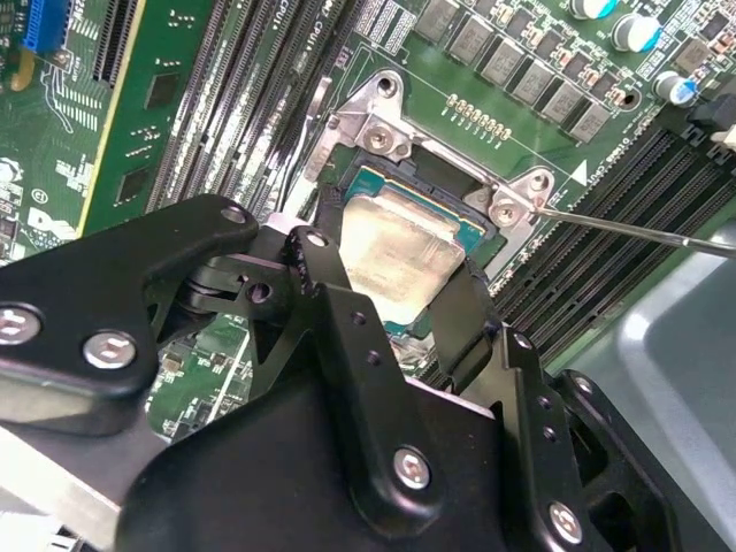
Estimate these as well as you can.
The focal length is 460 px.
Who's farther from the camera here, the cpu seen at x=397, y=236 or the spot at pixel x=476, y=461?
the cpu seen at x=397, y=236

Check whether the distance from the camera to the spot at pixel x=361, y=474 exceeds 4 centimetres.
yes

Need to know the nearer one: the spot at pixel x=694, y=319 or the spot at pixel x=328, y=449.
the spot at pixel x=328, y=449

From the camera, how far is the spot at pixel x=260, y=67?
12.5 centimetres

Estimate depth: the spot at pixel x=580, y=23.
11.8 centimetres

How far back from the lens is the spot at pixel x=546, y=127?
13.3 centimetres

